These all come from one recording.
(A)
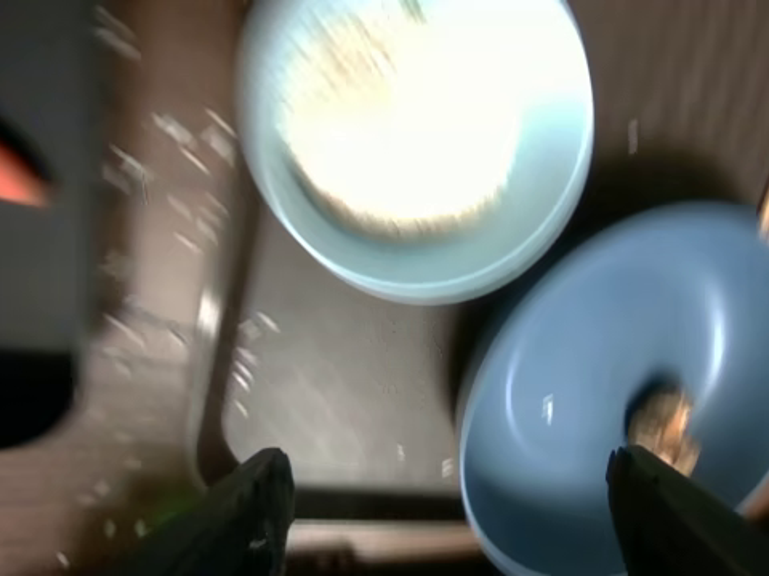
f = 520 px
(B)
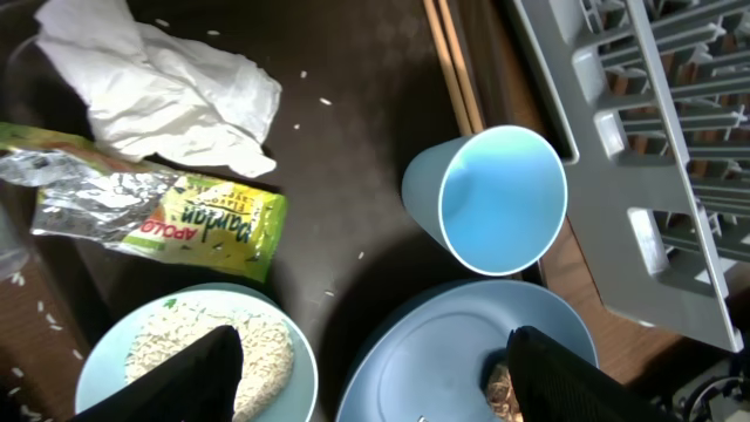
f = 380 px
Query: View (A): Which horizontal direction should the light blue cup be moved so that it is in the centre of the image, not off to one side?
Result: Left.
